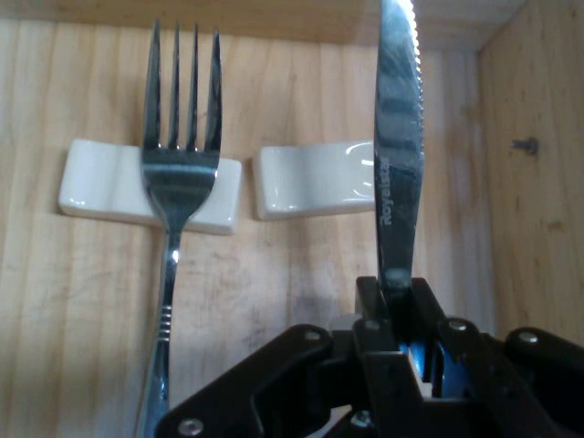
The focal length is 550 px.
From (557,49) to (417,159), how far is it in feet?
0.353

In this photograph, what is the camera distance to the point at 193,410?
0.352 ft

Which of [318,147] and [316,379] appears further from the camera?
[318,147]

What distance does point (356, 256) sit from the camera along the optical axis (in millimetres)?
258

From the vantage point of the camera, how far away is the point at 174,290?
0.242 m

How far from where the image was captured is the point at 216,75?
244 millimetres

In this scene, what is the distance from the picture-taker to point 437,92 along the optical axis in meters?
0.284

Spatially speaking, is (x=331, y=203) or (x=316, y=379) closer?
(x=316, y=379)

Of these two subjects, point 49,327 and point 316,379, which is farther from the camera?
point 49,327

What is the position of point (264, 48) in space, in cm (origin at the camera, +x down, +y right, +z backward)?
(-8.5, -1.4, -27.6)

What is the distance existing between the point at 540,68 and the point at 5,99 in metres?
0.237

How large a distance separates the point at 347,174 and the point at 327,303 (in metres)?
0.060

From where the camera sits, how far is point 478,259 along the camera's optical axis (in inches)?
10.49

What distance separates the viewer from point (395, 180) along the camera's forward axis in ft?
0.545

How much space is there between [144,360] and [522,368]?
157mm

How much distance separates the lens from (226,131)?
0.860ft

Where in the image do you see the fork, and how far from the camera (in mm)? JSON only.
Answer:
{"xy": [178, 164], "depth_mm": 232}

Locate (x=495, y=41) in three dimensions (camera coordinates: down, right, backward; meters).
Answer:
(-0.088, 0.100, -0.275)
